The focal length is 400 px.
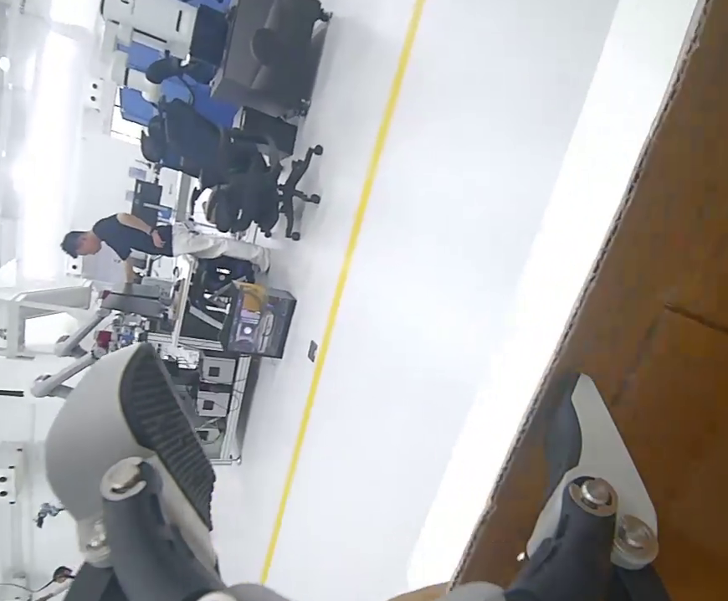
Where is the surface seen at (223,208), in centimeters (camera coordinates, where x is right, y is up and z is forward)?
(-107.6, 69.9, 319.6)

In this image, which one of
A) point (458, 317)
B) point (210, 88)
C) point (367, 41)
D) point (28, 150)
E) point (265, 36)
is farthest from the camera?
point (28, 150)

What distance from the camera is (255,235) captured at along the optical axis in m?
4.159

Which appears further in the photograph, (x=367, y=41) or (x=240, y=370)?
(x=240, y=370)

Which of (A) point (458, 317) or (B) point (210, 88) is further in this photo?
(B) point (210, 88)

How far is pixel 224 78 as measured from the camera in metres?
3.102

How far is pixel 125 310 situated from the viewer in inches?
111.94

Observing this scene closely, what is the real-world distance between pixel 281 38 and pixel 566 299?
3.397 meters

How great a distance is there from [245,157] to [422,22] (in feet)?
4.462

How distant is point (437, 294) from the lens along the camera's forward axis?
61.97 inches

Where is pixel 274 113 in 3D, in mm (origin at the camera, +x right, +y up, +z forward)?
(-713, 1489, 3410)

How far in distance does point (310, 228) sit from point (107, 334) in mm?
2007

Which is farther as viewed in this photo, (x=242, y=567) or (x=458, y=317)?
(x=242, y=567)

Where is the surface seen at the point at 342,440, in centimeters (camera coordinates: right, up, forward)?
(-10.9, -71.3, 197.8)

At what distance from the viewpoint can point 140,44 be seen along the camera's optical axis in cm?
326.7

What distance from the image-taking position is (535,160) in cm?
129.3

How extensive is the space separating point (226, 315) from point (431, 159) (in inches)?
71.77

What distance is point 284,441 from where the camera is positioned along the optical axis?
263.9 cm

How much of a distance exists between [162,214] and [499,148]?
4640 millimetres

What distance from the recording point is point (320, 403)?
227.1 cm

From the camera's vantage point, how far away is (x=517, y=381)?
44.1 cm

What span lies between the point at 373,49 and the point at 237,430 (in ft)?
10.583

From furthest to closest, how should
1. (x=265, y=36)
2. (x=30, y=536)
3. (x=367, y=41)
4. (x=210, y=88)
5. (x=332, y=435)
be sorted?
1. (x=30, y=536)
2. (x=210, y=88)
3. (x=265, y=36)
4. (x=367, y=41)
5. (x=332, y=435)
